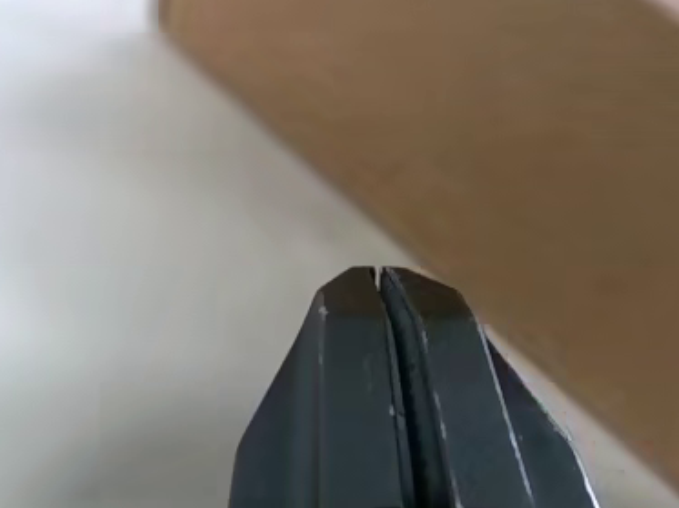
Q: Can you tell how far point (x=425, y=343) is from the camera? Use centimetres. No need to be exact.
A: roughly 7 cm
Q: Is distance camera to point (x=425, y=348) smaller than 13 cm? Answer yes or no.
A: yes
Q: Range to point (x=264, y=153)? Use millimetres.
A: roughly 150 mm
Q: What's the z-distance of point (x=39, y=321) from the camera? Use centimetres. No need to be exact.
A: roughly 11 cm
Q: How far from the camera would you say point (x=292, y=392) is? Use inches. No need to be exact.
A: roughly 3 in
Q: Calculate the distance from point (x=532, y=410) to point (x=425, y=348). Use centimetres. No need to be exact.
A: roughly 1 cm
